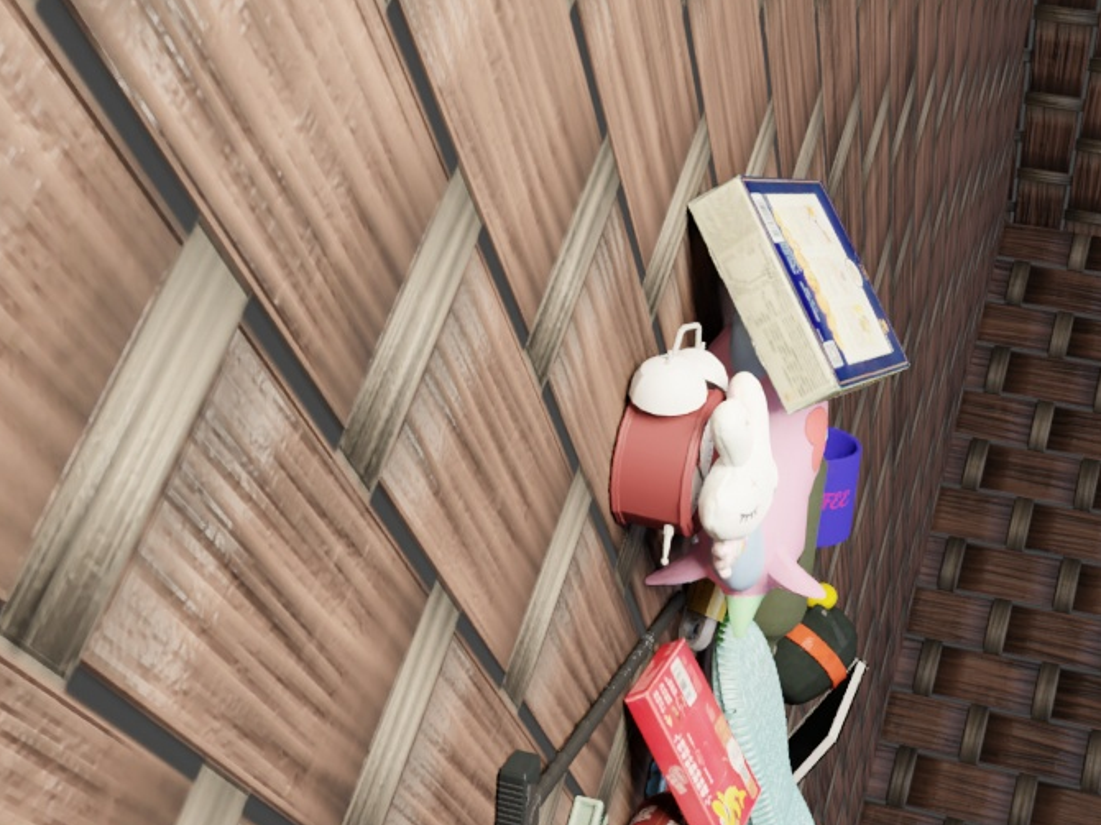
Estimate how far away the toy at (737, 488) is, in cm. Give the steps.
Endpoints: (749, 372), (728, 580)
True span: about 12.4 cm
Span in pixels = sqrt((749 - 728)^2 + (580 - 372)^2) = 209 px
Focal length: about 1510 px
Distance from the camera = focal length * true span / span in pixels = 1510 * 12.4 / 209 = 89.6 cm
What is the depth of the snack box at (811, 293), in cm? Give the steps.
Endpoints: (739, 176), (846, 392)
True span: about 15.5 cm
Span in pixels = sqrt((846 - 739)^2 + (392 - 176)^2) = 241 px
Distance from the camera = focal length * true span / span in pixels = 1510 * 15.5 / 241 = 97.1 cm
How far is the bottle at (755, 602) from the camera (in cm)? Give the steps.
Endpoints: (826, 477), (726, 622)
True span: about 14.6 cm
Span in pixels = sqrt((826 - 726)^2 + (622 - 477)^2) = 176 px
Distance from the camera = focal length * true span / span in pixels = 1510 * 14.6 / 176 = 125.3 cm
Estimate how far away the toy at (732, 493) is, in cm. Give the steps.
Endpoints: (740, 369), (740, 626)
True span: about 17.4 cm
Span in pixels = 626 - 369 = 257 px
Distance from the camera = focal length * true span / span in pixels = 1510 * 17.4 / 257 = 102.2 cm
